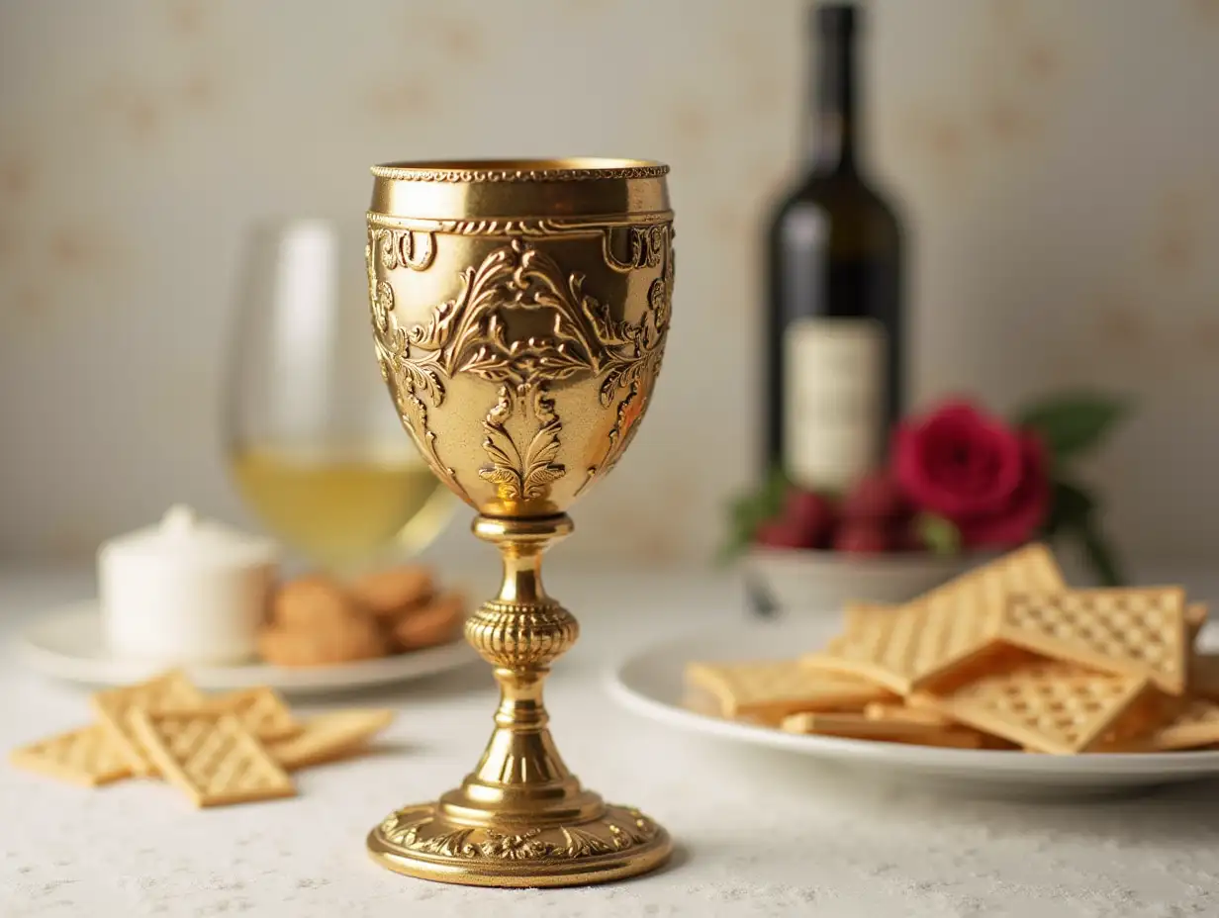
I'm about to grab the white sugar bowl. How wide is it, in centimetres?
=> 5.8
Which is greater in size, the gold goblet or the wine glass?
=> gold goblet
I'd like the distance from the camera to the gold goblet. Use centimetres.
=> 70.2
Decide: the sugar bowl lid or the white plate located at (98, 667), larger in actual size.
=> white plate
Guess the length of the square cracker located at (938, 624). Use centimetres.
=> 7.6
What's the camera's distance to the wine glass, in centimetres?
=> 101.3
